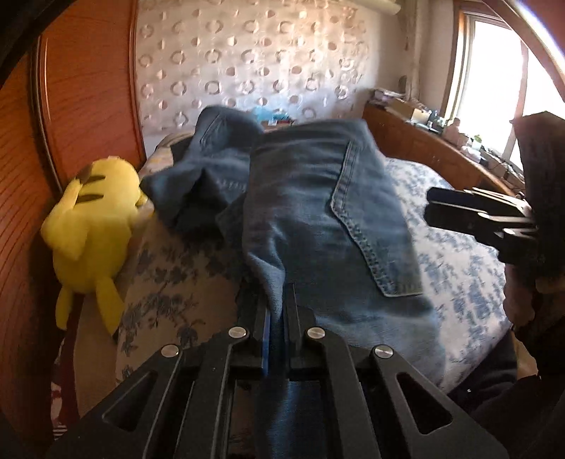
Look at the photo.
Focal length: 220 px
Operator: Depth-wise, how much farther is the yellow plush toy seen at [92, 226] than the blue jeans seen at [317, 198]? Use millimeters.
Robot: approx. 221 mm
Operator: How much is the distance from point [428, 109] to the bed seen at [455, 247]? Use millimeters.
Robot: approx. 2079 mm
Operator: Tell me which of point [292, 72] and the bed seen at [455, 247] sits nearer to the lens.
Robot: the bed seen at [455, 247]
